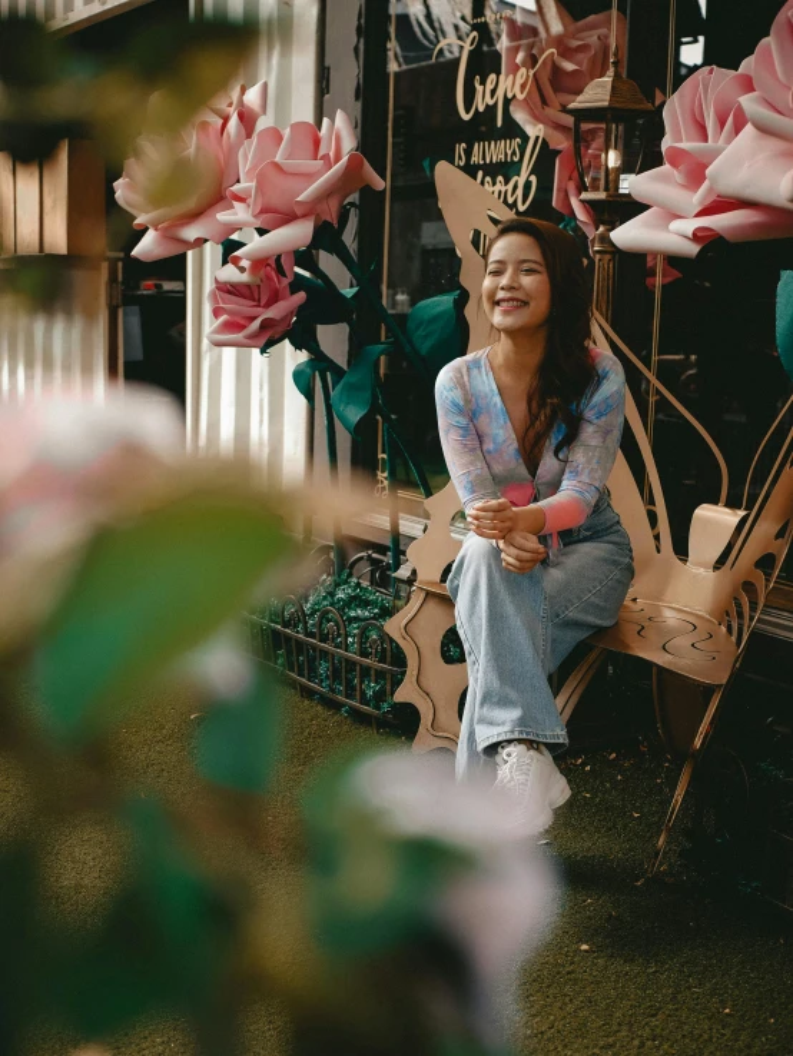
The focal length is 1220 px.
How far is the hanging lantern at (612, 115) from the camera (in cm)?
273.4
